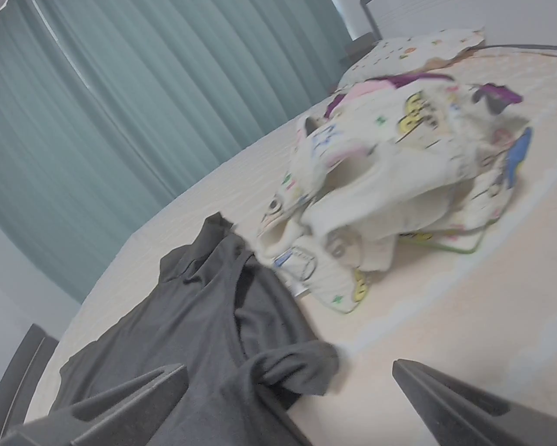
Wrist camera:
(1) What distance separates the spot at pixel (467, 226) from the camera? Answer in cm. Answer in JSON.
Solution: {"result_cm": 13.2}
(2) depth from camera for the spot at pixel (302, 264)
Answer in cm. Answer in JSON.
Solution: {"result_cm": 14.8}
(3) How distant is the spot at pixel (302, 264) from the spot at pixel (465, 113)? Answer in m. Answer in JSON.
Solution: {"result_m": 0.168}
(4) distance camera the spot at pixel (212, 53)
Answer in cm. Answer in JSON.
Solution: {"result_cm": 127.0}
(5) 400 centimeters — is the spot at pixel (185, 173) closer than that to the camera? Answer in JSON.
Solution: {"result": true}
